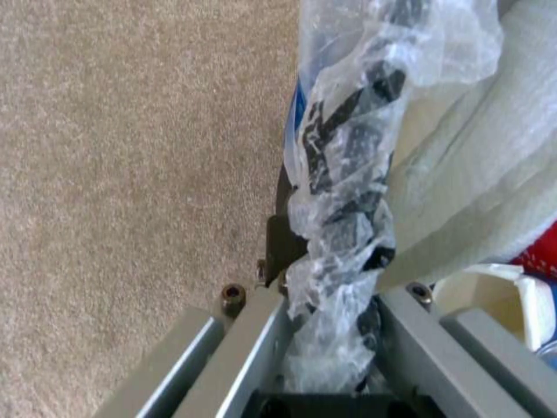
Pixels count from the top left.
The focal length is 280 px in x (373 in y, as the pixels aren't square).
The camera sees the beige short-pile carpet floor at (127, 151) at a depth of 13.4 in.
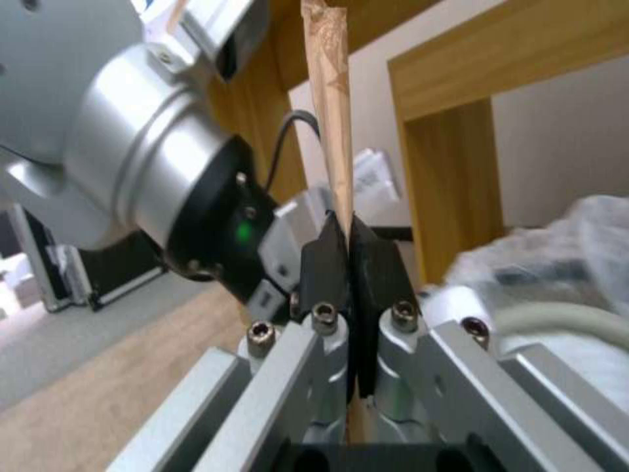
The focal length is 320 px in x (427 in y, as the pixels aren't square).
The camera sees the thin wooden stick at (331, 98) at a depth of 5.2 in.
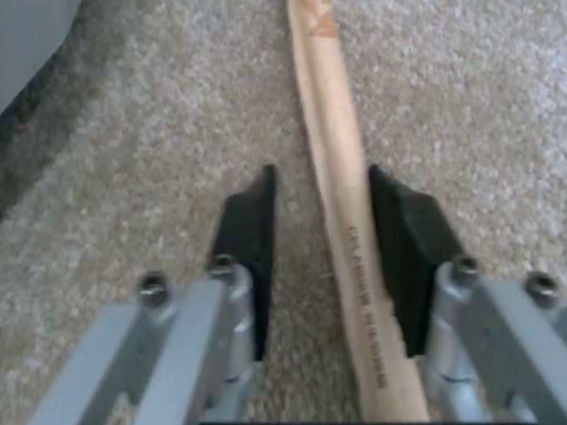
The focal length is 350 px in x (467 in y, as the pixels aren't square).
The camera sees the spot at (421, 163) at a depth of 6.2 in.
